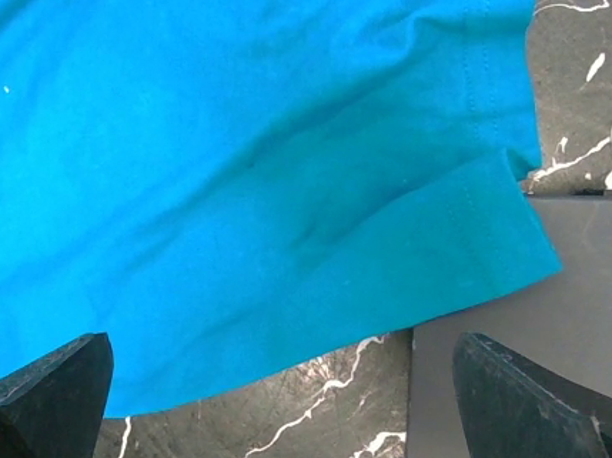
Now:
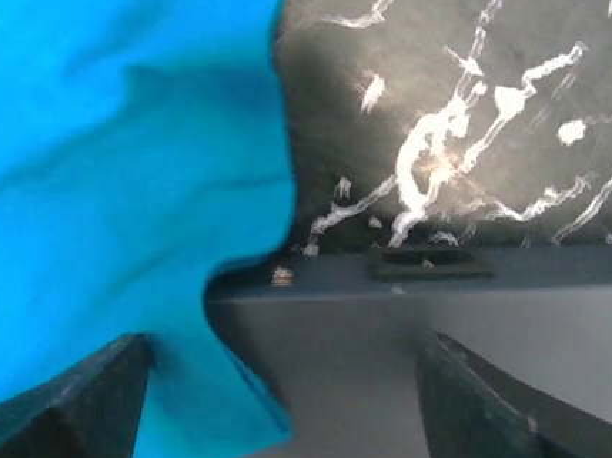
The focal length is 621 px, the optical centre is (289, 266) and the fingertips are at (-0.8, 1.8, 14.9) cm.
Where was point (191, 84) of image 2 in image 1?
[462, 35]
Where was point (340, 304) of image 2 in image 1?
[572, 205]
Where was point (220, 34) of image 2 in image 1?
out of view
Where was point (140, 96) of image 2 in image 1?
[421, 45]
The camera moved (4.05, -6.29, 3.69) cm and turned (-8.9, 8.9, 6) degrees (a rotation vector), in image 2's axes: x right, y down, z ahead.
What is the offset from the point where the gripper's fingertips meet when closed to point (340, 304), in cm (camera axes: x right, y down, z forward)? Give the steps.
Same point in image 1: (572, 205)
Lens distortion: small
Corrected for the turn = (572, 205) rotated by (8.9, -8.9, -6) degrees = (456, 88)
Shift in y = 88 - 304 = -216 px
Pixels from centre = 88 - 266 = -178 px
Depth = (focal length · move down - pixels from centre · move ahead) / shift = (621 · (-6.29) - (-178) · 3.69) / (-216) = (-3906.09 - (-656.82)) / (-216) = -3249.27 / (-216) = 15.0 cm
Right of the camera = (x - centre x) · depth / focal length = (340 - 289) · 15.0 / 621 = 1.2 cm
Down from the camera = (y - centre y) · depth / focal length = (304 - 266) · 15.0 / 621 = 0.9 cm
Offset = (right, down, depth) - fingertips = (1.2, 0.9, 15.0) - (-0.8, 1.8, 14.9) = (2.0, -0.9, 0.1) cm
Between the fingers? maybe
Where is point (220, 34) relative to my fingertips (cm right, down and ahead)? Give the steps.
Same point in image 1: out of view, so can't triangulate
Estimated depth ≈ 16.5 cm
Right of the camera = (x - centre x) · depth / focal length = (220 - 289) · 16.5 / 621 = -1.8 cm
Down from the camera = (y - centre y) · depth / focal length = (34 - 266) · 16.5 / 621 = -6.2 cm
Offset = (right, down, depth) - fingertips = (-1.8, -6.2, 16.5) - (-0.8, 1.8, 14.9) = (-1.0, -8.0, 1.6) cm
Between the fingers? no
